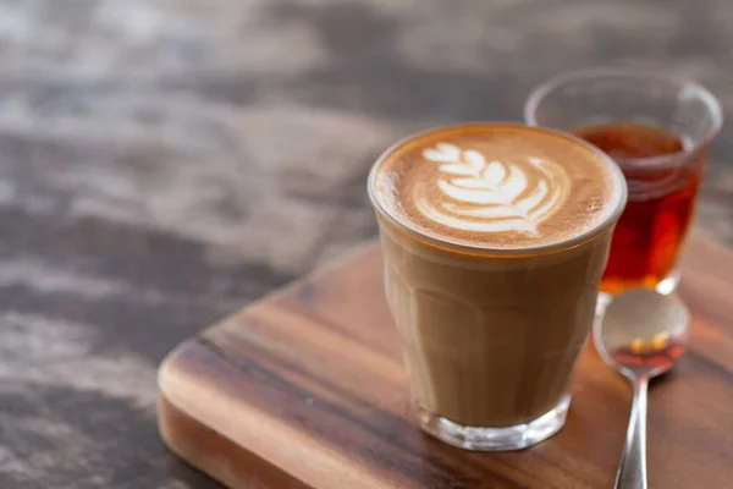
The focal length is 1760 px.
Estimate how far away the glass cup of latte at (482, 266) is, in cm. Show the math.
Endpoints: (496, 123), (496, 451)
Physical size ≈ 11.3 cm
Apparent size = 451 - 123 = 328 px
Distance = focal length * physical size / apparent size = 1760 * 11.3 / 328 = 60.6 cm
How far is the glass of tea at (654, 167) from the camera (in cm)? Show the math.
Endpoints: (605, 67), (605, 298)
Physical size ≈ 9.3 cm
Apparent size = 298 - 67 = 231 px
Distance = focal length * physical size / apparent size = 1760 * 9.3 / 231 = 70.9 cm
